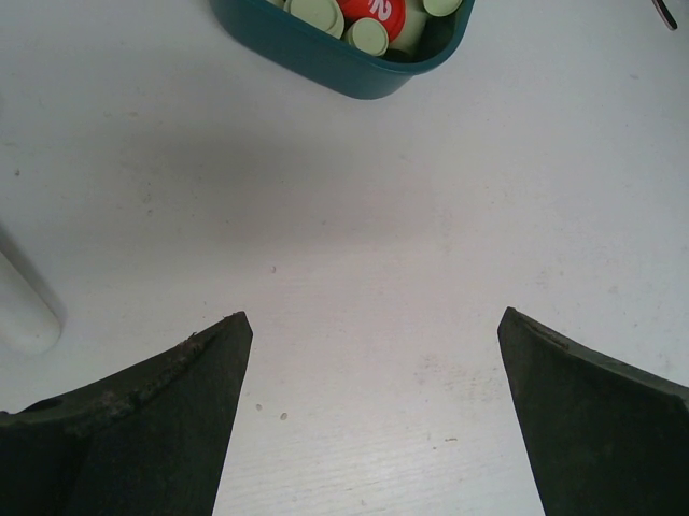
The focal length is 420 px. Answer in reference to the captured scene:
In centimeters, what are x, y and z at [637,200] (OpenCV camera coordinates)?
(25.8, -5.3, 36.9)

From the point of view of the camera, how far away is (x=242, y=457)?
0.25 meters

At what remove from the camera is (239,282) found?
0.26 metres

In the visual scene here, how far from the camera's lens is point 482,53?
328mm

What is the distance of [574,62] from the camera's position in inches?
14.08

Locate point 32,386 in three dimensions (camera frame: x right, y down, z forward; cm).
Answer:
(-16.6, 6.7, 22.1)

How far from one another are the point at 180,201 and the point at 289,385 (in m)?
0.13

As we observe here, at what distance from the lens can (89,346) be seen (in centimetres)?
23.1

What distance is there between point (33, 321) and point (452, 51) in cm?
26.3

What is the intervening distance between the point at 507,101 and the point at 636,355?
240 millimetres

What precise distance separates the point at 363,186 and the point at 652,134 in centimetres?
29.1

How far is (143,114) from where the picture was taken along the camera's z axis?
0.25 m

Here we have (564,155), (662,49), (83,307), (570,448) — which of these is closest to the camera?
(570,448)

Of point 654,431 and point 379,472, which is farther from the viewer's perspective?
point 379,472

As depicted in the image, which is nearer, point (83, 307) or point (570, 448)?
point (570, 448)

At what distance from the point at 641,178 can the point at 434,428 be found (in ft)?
0.94

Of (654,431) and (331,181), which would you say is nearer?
(654,431)

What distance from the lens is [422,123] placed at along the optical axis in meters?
0.31

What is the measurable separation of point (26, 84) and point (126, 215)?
0.09 meters

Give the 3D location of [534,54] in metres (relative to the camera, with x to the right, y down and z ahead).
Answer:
(0.155, -0.170, 0.345)

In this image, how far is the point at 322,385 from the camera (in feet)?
0.88

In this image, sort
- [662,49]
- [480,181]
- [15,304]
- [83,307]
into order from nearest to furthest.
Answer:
[15,304] → [83,307] → [480,181] → [662,49]

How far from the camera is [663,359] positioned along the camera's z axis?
1.193ft
